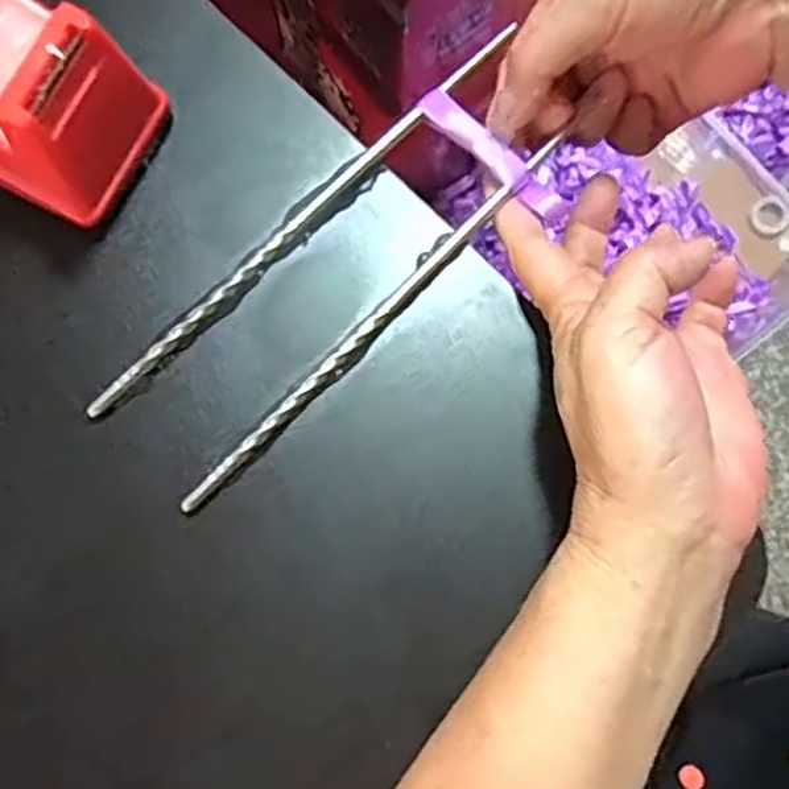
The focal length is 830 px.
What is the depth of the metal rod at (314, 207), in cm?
31.9
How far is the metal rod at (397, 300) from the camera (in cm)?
31.2
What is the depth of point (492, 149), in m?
0.319
